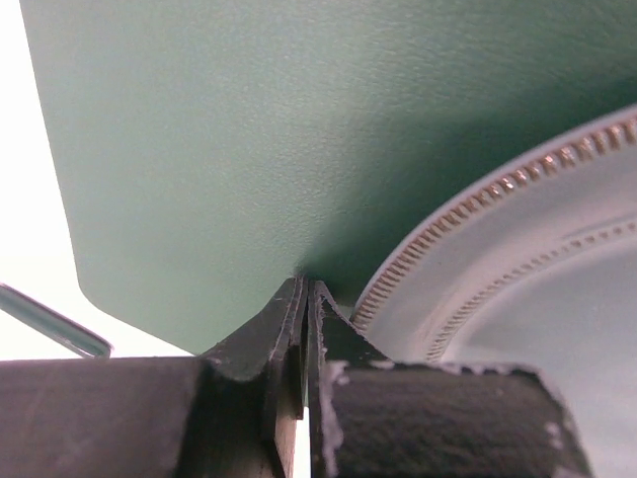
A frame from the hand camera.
what is distance between the spot at pixel (228,192) and the spot at pixel (175,285)
Give it in mm. Number only.
=> 67
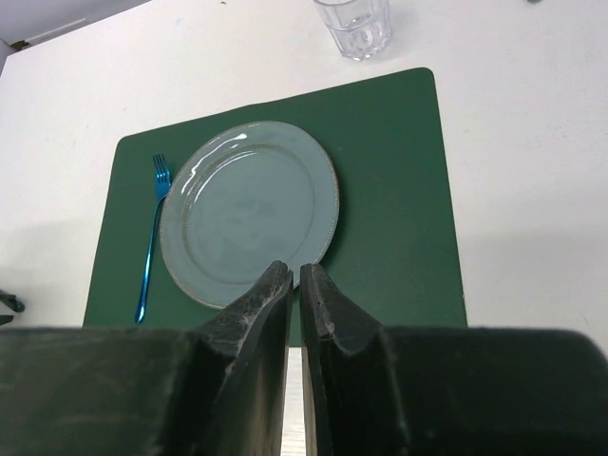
what is distance between the spot at pixel (548,176) and the spot at pixel (75,27)
Give it in mm. Number only.
=> 860
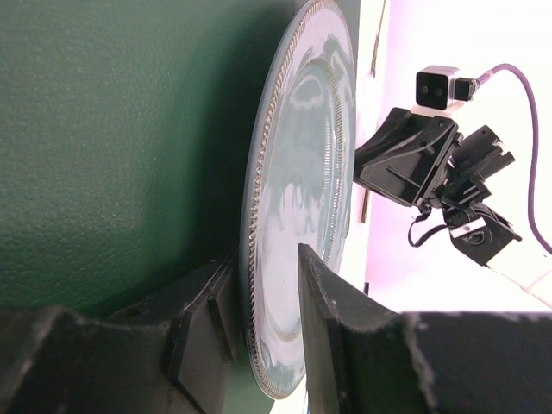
what is distance between the spot at pixel (348,276) and the spot at pixel (377,15)
Give it in mm. Number only.
=> 388
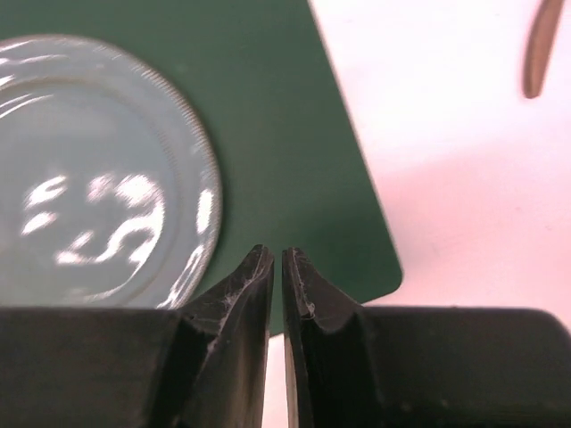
what is distance between the spot at pixel (297,211) and the spot at pixel (102,248)
Give it in mm. Number only.
=> 141
